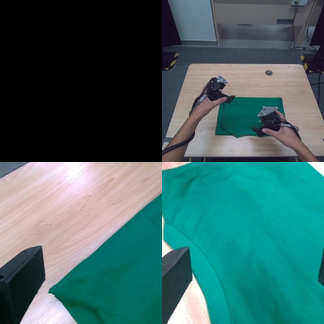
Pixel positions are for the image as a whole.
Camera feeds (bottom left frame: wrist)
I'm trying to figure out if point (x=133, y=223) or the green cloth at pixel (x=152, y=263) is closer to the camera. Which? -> The green cloth at pixel (x=152, y=263)
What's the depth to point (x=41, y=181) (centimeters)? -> Approximately 33 centimeters
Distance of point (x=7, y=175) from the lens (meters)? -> Approximately 0.36 meters
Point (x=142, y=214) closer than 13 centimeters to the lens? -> No
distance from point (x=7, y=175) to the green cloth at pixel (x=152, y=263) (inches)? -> Approximately 15 inches
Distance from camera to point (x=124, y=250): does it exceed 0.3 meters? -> No
